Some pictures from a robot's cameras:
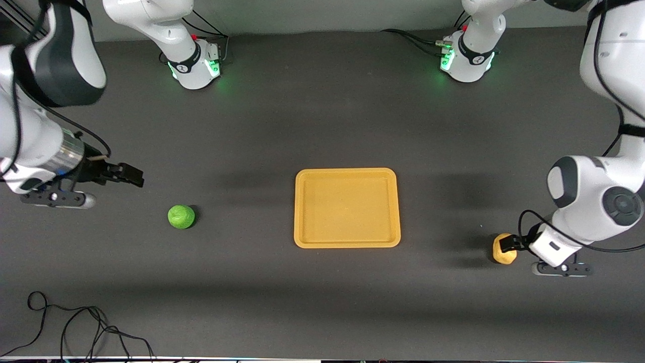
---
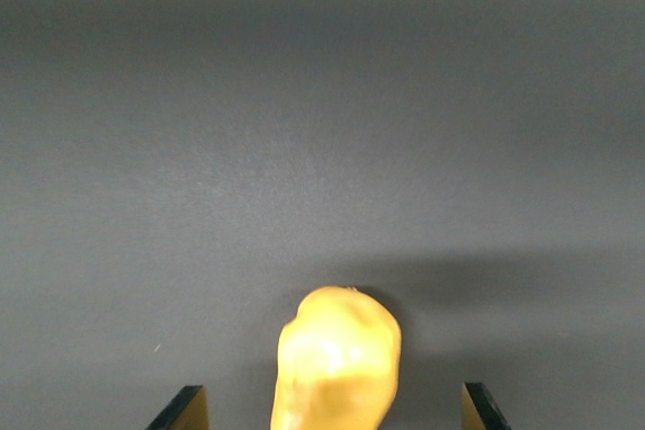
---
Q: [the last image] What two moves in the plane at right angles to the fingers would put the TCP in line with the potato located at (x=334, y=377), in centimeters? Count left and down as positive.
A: [+0.3, +0.0]
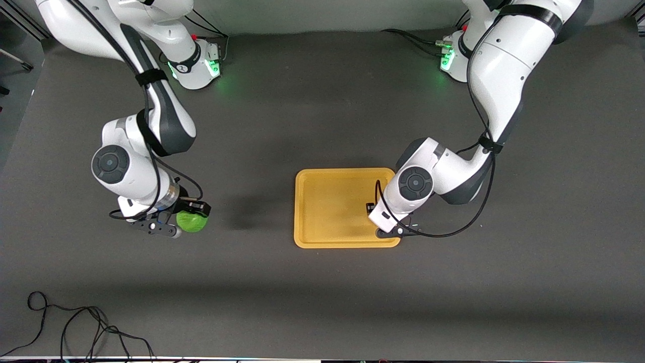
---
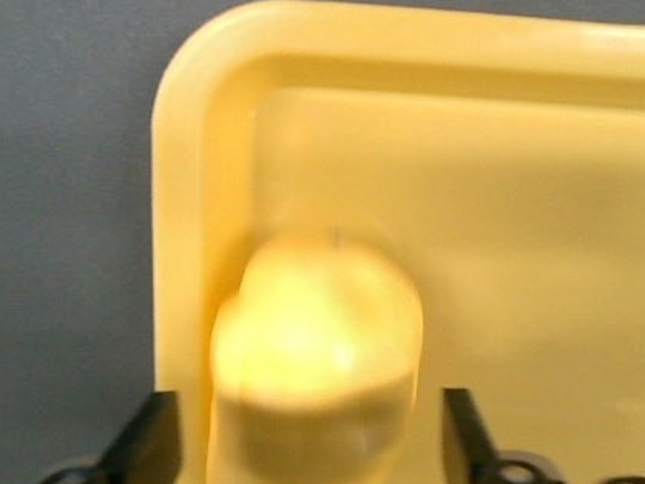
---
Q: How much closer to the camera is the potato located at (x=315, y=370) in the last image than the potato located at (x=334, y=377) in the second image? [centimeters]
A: 3.9
